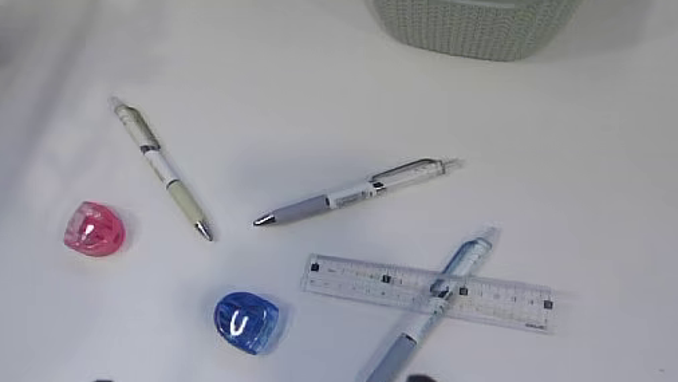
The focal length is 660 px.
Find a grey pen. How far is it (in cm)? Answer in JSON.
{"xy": [420, 170], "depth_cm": 45.8}
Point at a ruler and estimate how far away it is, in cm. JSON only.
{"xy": [515, 304], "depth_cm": 42.0}
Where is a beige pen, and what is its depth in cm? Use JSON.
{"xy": [130, 117], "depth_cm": 51.2}
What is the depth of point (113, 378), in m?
0.459
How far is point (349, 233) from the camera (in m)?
0.460
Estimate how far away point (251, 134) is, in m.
0.499
